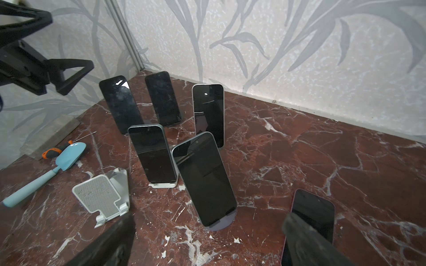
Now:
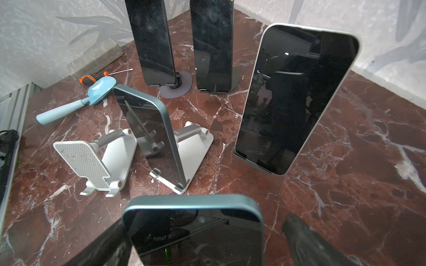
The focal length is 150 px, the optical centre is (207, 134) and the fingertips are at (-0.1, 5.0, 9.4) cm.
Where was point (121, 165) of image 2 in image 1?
[122, 193]
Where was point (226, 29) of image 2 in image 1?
[169, 88]
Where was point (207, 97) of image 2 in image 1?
[167, 129]
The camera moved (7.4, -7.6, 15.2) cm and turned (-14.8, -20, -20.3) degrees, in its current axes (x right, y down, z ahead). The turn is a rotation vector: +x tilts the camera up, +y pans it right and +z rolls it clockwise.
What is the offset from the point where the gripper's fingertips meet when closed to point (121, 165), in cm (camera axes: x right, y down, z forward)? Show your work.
In image 1: (122, 193)
Lens distortion: small
Corrected for the turn = (122, 193) rotated by (14.8, 20, 20.3) degrees = (177, 129)
Parallax in x = 177 - 121 = 56 px
Pixels from centre = 177 - 207 = -30 px
Depth = (focal length * move right - pixels from centre * move ahead) / parallax = (150 * 7.4 - (-30) * 15.2) / 56 = (1110 - (-456)) / 56 = 1566 / 56 = 28.0 cm
Right of the camera ≈ -15.9 cm
Down from the camera ≈ 5.4 cm
From the fingertips = (right, down, depth) - fingertips = (-15.9, 5.4, 28.0) - (-0.1, 5.0, 9.4) = (-15.8, 0.4, 18.6) cm
Would the fingertips close on that exact spot? no
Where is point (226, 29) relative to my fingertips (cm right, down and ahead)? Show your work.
In image 1: (169, 88)
Lens distortion: small, but non-square pixels can throw off triangulation
Estimated depth ≈ 24.4 cm
Right of the camera ≈ 3.2 cm
Down from the camera ≈ -16.0 cm
From the fingertips = (right, down, depth) - fingertips = (3.2, -16.0, 24.4) - (-0.1, 5.0, 9.4) = (3.3, -21.0, 15.0) cm
Would the fingertips close on that exact spot? no
